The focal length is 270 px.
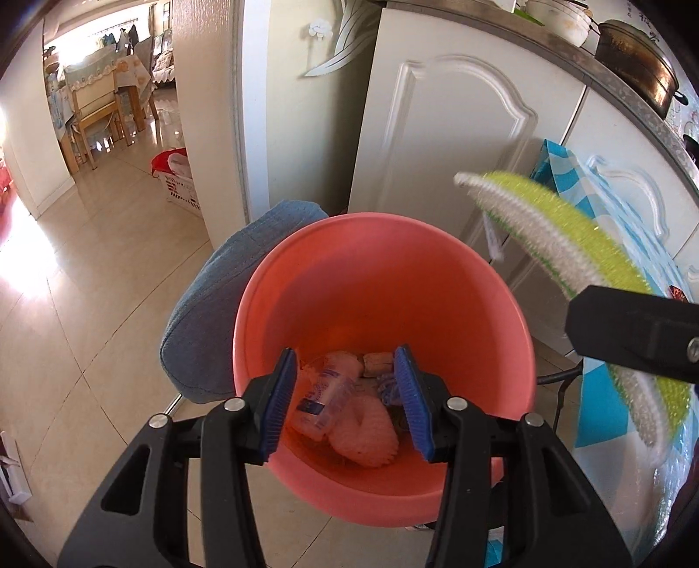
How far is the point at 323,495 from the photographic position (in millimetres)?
96

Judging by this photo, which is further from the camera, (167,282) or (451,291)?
(167,282)

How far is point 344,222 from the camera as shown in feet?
0.697

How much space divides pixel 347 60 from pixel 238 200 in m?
0.401

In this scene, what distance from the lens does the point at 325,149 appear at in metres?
0.615

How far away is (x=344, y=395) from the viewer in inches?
10.33

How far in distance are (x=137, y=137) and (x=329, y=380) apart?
2.503 m

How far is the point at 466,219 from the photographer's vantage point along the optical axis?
55.3cm

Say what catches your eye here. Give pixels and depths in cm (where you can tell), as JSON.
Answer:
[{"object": "pink foam net", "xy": [367, 441]}, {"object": "white basket", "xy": [181, 186], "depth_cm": 84.8}, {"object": "coral-pink bucket", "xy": [306, 236], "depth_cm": 19.7}, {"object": "clear plastic bottle", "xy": [326, 400]}]

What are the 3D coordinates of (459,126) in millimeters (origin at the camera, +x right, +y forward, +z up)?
(221, 419, 306)

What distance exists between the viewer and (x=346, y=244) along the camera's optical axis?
22.9 cm

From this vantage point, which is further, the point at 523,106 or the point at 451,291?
the point at 523,106

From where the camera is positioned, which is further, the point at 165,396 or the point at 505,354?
the point at 165,396

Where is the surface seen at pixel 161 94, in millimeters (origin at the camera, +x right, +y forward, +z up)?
(-2106, 1918, 2185)

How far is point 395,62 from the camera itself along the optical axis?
1.248ft

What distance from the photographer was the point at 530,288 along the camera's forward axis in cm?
57.0

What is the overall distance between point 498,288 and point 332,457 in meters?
0.218

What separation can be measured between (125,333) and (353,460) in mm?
812
